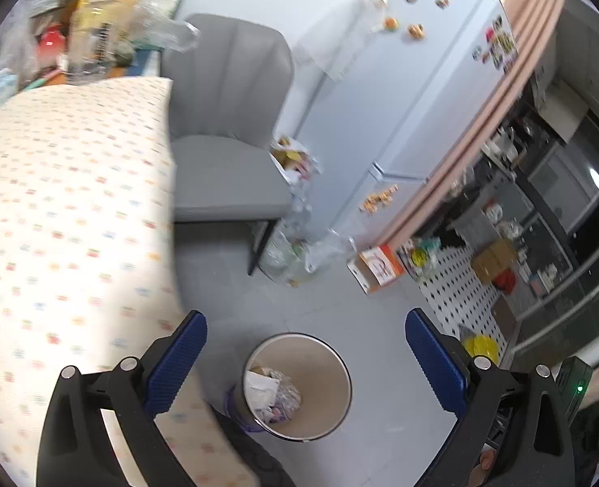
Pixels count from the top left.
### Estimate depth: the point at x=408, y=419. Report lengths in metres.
0.889

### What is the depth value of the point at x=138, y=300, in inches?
5.6

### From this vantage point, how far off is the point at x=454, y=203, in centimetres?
145.6

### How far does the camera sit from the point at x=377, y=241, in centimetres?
141.0

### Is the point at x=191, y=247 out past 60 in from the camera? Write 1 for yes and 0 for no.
0

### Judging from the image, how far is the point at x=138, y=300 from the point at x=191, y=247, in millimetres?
956

